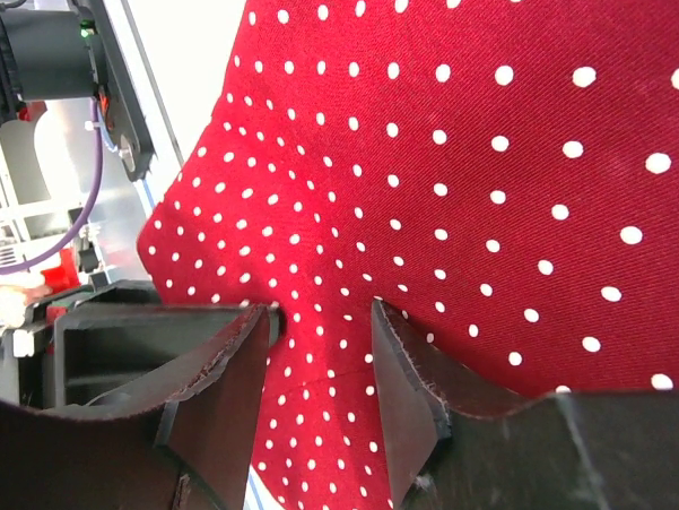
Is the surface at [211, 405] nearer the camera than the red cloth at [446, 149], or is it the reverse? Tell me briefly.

I'd say the surface at [211, 405].

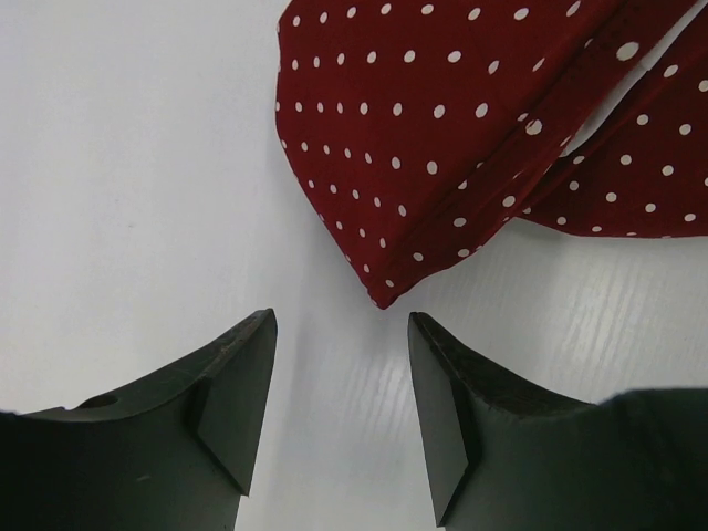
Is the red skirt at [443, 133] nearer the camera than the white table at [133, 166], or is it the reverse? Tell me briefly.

I'd say the red skirt.

